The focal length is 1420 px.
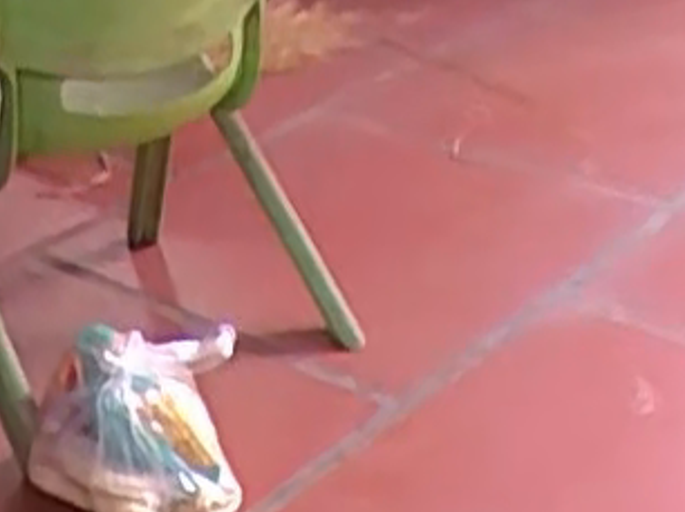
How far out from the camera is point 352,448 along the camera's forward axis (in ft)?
3.96

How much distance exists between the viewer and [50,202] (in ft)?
5.24

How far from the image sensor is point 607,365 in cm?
130.9

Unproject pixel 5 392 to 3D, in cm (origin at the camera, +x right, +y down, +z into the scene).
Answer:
(-27.8, 11.2, 114.6)

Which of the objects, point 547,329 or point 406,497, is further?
point 547,329

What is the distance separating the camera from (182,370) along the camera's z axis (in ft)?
3.59

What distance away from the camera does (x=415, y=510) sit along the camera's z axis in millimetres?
1150

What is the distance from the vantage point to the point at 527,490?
1.17 metres

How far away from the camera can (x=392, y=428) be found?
124.0cm

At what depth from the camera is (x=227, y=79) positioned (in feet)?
3.93

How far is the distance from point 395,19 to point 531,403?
91.3cm

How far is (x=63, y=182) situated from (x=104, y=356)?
1.775 ft

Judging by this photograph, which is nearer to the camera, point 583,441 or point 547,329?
point 583,441

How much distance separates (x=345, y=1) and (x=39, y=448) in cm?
120.3

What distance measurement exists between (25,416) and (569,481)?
45.0 centimetres

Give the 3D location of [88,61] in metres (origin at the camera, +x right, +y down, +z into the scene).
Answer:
(-0.190, -0.146, 1.055)

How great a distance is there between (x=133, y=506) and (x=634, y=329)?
556mm

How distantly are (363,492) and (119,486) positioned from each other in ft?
0.72

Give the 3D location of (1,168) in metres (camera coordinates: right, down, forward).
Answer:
(-0.264, -0.068, 1.080)

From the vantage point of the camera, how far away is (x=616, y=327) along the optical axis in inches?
54.14
